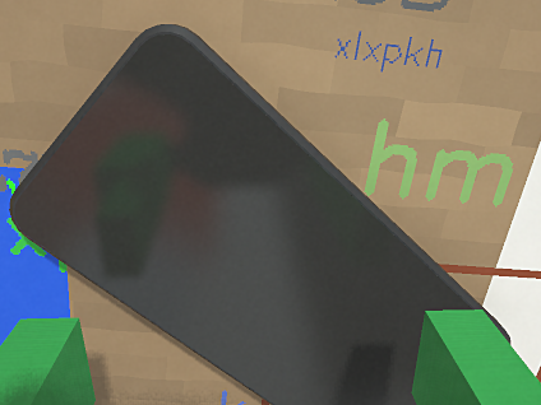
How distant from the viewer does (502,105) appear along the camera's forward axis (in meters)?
0.12

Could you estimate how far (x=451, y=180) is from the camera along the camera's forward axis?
124 millimetres

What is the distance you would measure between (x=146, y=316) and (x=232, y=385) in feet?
0.14

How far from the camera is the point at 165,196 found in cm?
11.1

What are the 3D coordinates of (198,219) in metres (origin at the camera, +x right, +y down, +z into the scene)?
(-0.019, 0.004, 0.114)

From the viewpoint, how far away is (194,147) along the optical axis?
0.351ft

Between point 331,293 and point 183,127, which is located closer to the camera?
point 183,127

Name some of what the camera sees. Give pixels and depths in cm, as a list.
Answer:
- phone (237, 238): 11.7 cm

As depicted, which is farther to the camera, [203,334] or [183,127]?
[203,334]

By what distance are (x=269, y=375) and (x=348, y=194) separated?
0.06 meters

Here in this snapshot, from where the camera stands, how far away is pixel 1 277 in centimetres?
12.6

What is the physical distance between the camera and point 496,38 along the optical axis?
110mm

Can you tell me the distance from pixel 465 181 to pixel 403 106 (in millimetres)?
29

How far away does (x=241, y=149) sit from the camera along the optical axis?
10.8 centimetres

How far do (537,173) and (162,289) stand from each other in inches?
4.25

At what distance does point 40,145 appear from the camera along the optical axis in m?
0.11

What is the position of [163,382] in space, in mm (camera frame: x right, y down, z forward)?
(-35, 59, 145)
